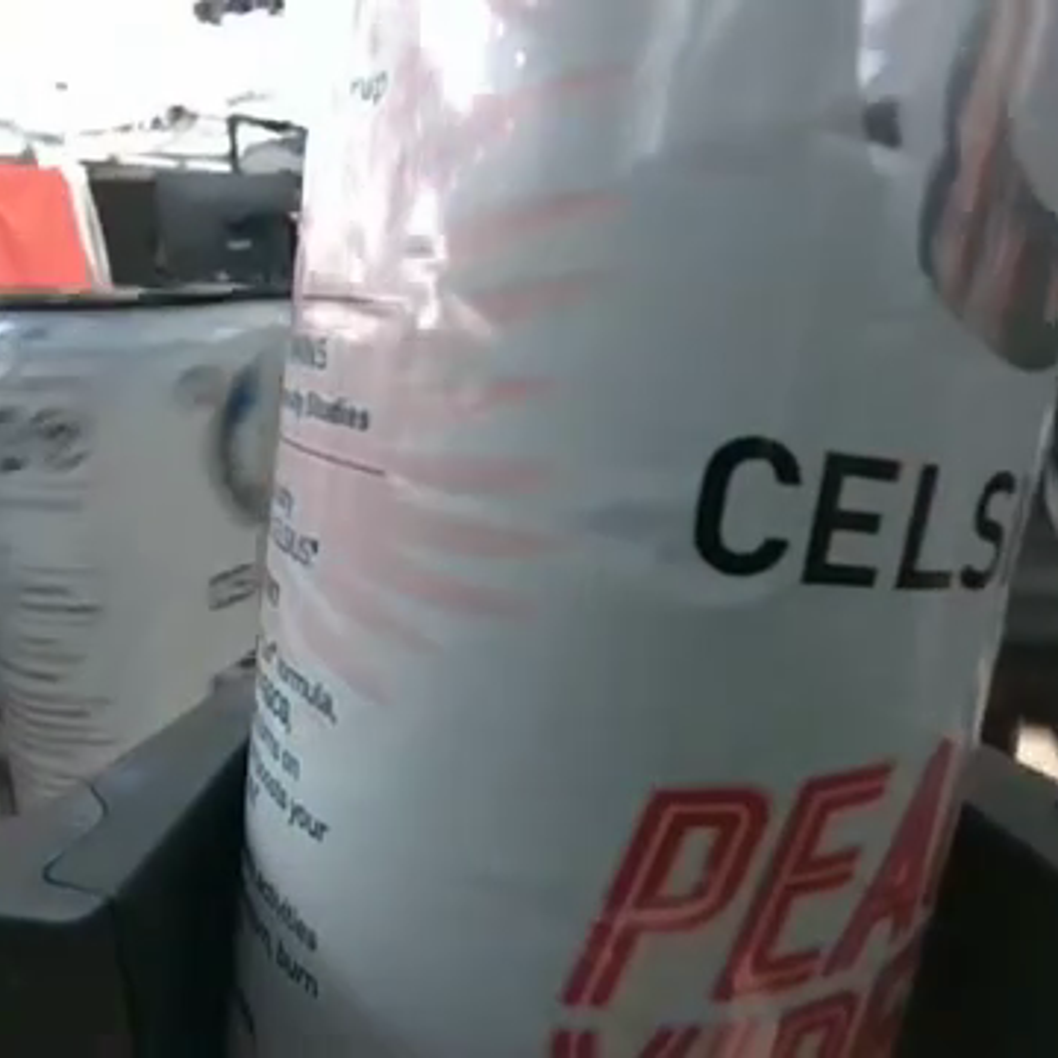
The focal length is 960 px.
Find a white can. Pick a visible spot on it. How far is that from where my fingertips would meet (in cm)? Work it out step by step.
Where the fingertips would meet: pixel (540, 704), depth ≈ 11.0 cm
White can: pixel (674, 357), depth ≈ 5.3 cm
Forward = object depth − fingertip depth = 5.3 − 11.0 = -5.7 cm
Right of the fingertips ≈ 0.2 cm
Down from the fingertips ≈ -2.9 cm
Straight-line distance = √(forward² + right² + down²) = √((-5.7)² + 0.2² + (-2.9)²) = 6.4 cm
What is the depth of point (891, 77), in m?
0.05
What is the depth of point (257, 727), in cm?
7.5
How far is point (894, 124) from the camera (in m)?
0.05
